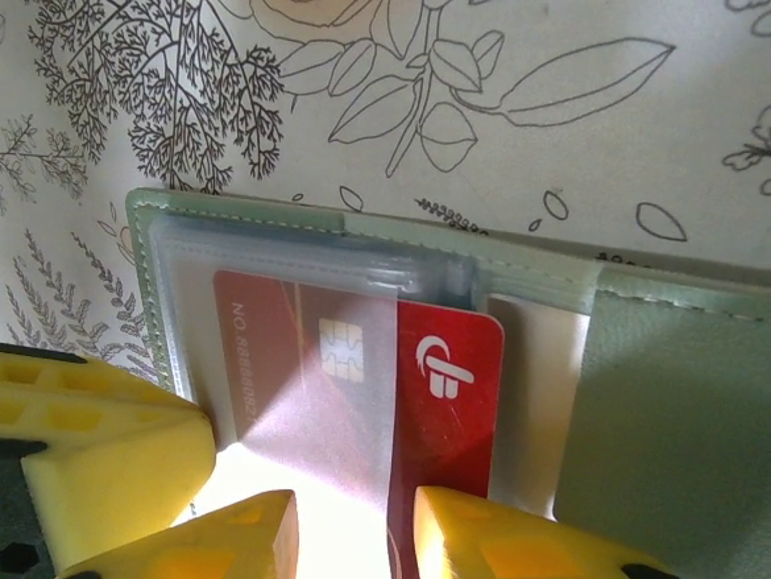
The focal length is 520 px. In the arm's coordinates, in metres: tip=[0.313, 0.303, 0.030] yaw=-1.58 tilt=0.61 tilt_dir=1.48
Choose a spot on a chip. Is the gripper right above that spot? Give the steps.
Chip: pixel (340, 350)
Going straight down, the gripper lands at: (379, 491)
Error right in the image ≈ -0.008 m
Error up in the image ≈ 0.028 m
Image right, in the arm's axes = (cos(yaw), sin(yaw)) = (cos(-1.58), sin(-1.58)) = (-0.009, -1.000)
Image up, in the arm's axes = (-sin(yaw), cos(yaw)) = (1.000, -0.009)
Move = error right · image right + error up · image up = -0.008 · (-0.009, -1.000) + 0.028 · (1.000, -0.009) = (0.028, 0.008) m
Goal = tip + move = (0.313, 0.303) + (0.028, 0.008) = (0.341, 0.311) m
Distance to move = √(0.028² + 0.008²) = 0.029 m
Lined up (within 0.02 m)? 0.029 ≥ 0.02, so no
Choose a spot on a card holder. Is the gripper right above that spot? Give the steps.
Card holder: pixel (666, 396)
Going straight down, the gripper lands at: (379, 491)
Error right in the image ≈ 0.042 m
Error up in the image ≈ 0.031 m
Image right, in the arm's axes = (cos(yaw), sin(yaw)) = (cos(-1.58), sin(-1.58)) = (-0.009, -1.000)
Image up, in the arm's axes = (-sin(yaw), cos(yaw)) = (1.000, -0.009)
Move = error right · image right + error up · image up = 0.042 · (-0.009, -1.000) + 0.031 · (1.000, -0.009) = (0.031, -0.042) m
Goal = tip + move = (0.313, 0.303) + (0.031, -0.042) = (0.344, 0.261) m
Distance to move = √(0.031² + (-0.042)²) = 0.052 m
Lined up (within 0.02 m)? 0.052 ≥ 0.02, so no
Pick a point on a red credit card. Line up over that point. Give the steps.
Red credit card: pixel (448, 381)
Going straight down, the gripper lands at: (379, 491)
Error right in the image ≈ 0.013 m
Error up in the image ≈ 0.028 m
Image right, in the arm's axes = (cos(yaw), sin(yaw)) = (cos(-1.58), sin(-1.58)) = (-0.009, -1.000)
Image up, in the arm's axes = (-sin(yaw), cos(yaw)) = (1.000, -0.009)
Move = error right · image right + error up · image up = 0.013 · (-0.009, -1.000) + 0.028 · (1.000, -0.009) = (0.028, -0.013) m
Goal = tip + move = (0.313, 0.303) + (0.028, -0.013) = (0.341, 0.290) m
Distance to move = √(0.028² + (-0.013)²) = 0.031 m
Lined up before moving (within 0.02 m)? 0.031 ≥ 0.02, so no
